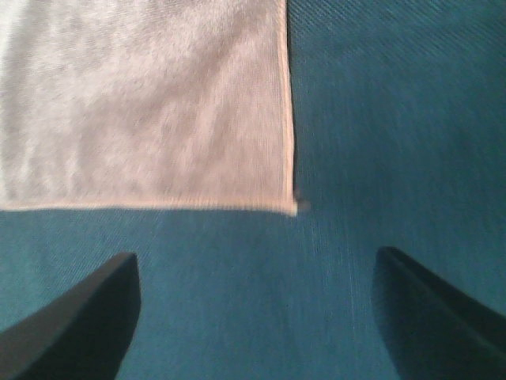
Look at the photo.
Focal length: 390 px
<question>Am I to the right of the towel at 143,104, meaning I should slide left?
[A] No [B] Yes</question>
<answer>[B] Yes</answer>
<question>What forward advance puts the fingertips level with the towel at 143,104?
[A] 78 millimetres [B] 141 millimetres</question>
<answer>[B] 141 millimetres</answer>
